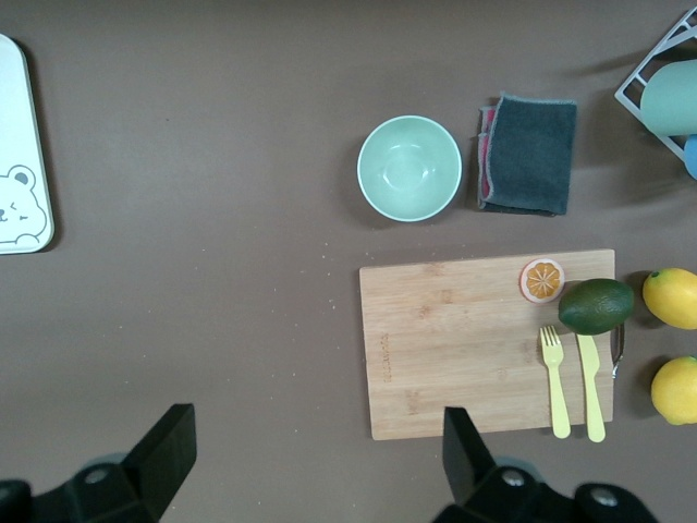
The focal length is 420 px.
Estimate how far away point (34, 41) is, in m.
0.513
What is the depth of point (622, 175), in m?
0.531
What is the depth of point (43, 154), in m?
0.530
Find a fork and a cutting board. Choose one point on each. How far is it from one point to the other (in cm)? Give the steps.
Fork: pixel (552, 353), depth ≈ 54.1 cm
Cutting board: pixel (451, 327), depth ≈ 54.7 cm
Difference across the image ≈ 13.4 cm
Depth difference = 54.7 − 54.1 = 0.6 cm
Straight-line distance = √(difference across the image² + depth difference²) = √(13.4² + 0.6²) = 13.4 cm
